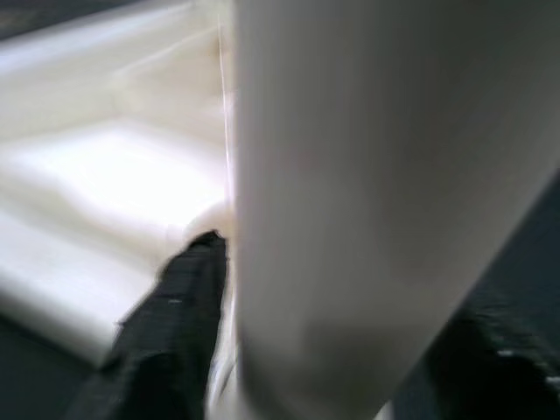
what depth is the surface at [312, 146] at Answer: Roughly 5.0 cm.
I want to know how far the surface at [204, 266] is from the camera. Answer: Roughly 7.6 cm.
If you measured straight from the surface at [312, 146] to the surface at [202, 402] with a ruler, what would you get? Answer: Roughly 5.1 cm.
How far is the surface at [312, 152] from me, looking through this camera? Answer: Roughly 5.1 cm.
does the surface at [131, 320] exceed 2.9 cm in distance from the camera Answer: Yes.
What's the distance from my viewpoint to the surface at [185, 331]? Answer: Roughly 6.2 cm.
Is the camera more than 10 cm away from the surface at [202, 402]? Answer: No.
